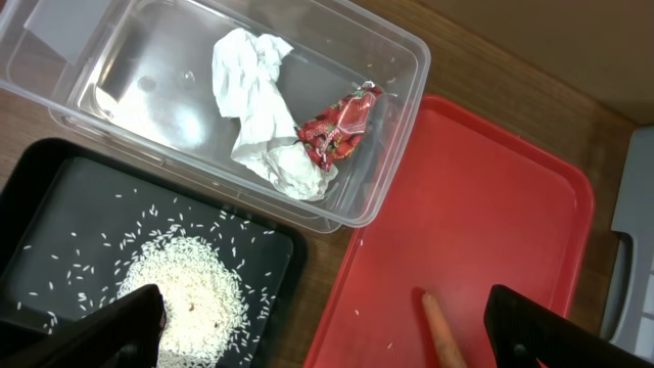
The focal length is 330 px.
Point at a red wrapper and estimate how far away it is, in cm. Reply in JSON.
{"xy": [330, 134], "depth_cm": 35.4}
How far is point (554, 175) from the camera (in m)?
0.45
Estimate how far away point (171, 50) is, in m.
0.35
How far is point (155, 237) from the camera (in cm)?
33.4
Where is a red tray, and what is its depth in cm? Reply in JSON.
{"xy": [480, 225], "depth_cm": 41.5}
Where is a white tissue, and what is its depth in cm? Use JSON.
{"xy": [248, 55], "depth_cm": 33.4}
